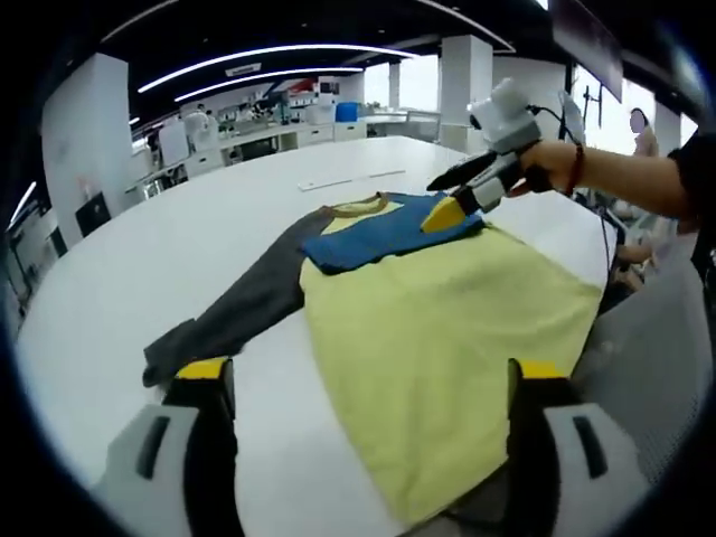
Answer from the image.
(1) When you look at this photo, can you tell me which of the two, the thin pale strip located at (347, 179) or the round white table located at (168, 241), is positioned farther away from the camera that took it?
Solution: The thin pale strip.
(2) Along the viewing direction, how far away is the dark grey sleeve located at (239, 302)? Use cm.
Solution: 24.0 centimeters.
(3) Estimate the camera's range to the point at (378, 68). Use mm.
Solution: 5268 millimeters.
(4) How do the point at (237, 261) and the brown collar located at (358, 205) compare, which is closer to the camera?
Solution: The point at (237, 261).
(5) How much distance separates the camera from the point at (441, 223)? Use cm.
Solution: 24.6 centimeters.
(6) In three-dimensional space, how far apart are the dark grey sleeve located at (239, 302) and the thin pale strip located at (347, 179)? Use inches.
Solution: 17.3 inches.
